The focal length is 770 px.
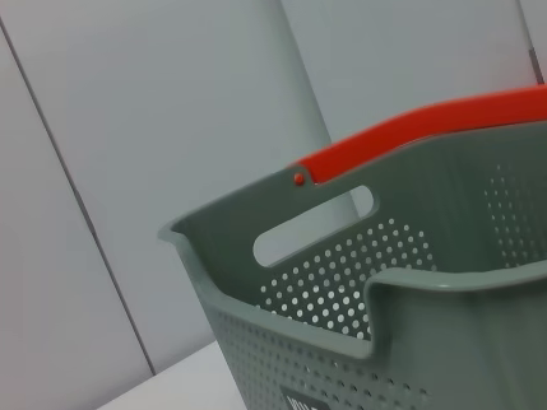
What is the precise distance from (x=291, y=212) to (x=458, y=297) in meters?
0.350

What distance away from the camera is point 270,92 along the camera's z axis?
0.912 m

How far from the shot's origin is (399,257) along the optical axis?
0.624 metres

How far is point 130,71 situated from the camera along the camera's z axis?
84.4 cm

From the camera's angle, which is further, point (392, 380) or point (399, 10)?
point (399, 10)

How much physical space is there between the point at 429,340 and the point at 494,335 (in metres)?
0.031

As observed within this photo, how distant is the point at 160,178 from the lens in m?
0.868

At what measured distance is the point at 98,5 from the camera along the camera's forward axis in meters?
0.824

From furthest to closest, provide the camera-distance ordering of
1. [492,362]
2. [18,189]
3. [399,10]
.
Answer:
[18,189] > [399,10] > [492,362]

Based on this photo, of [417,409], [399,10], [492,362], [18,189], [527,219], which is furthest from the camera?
[18,189]

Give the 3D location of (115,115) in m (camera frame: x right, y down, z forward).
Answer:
(-0.170, -0.097, 0.842)

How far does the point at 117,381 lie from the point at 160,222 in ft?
0.587

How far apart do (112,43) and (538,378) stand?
68.2 centimetres

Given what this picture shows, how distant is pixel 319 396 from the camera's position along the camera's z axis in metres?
0.378

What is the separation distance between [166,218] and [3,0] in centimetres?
28.0

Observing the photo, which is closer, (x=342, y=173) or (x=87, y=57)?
(x=342, y=173)

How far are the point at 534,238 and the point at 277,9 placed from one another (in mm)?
461

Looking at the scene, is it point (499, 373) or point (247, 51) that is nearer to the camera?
point (499, 373)

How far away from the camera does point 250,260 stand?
1.886 ft

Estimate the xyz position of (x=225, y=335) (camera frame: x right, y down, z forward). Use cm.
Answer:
(-3.0, 8.2, 49.0)

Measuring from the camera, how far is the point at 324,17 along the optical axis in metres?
0.800

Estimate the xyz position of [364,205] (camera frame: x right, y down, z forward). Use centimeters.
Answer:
(11.2, 0.1, 95.2)

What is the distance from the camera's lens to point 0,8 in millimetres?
786
